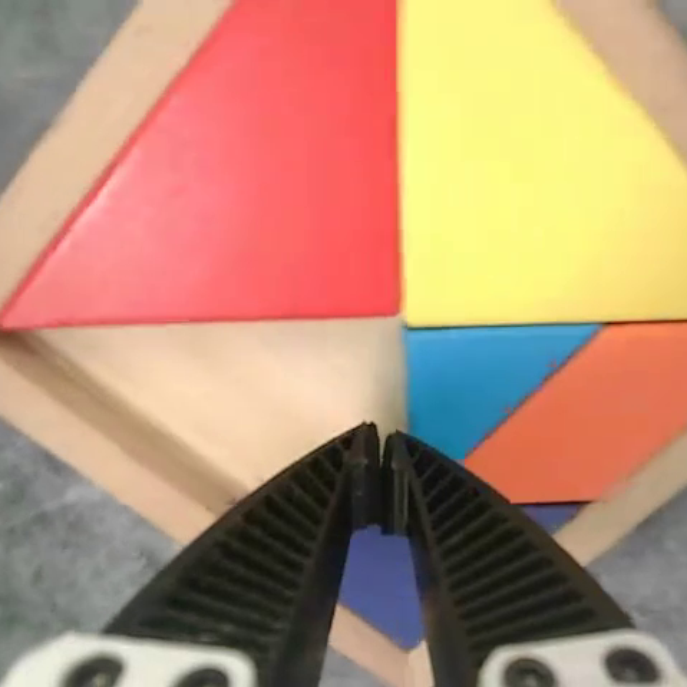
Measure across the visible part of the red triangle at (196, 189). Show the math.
Actual span: about 4.2 cm
Endpoints: (194, 57), (198, 321)
Apparent span = sqrt((198 - 194)^2 + (321 - 57)^2) = 264 px
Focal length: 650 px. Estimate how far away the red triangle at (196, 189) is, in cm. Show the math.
Depth = focal length * actual span / apparent span = 650 * 4.2 / 264 = 10.3 cm
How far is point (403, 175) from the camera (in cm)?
10.4
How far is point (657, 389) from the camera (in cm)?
11.7
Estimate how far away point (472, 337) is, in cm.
11.3
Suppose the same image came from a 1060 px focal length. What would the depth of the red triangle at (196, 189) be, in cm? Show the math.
Depth = focal length * actual span / apparent span = 1060 * 4.2 / 264 = 16.9 cm
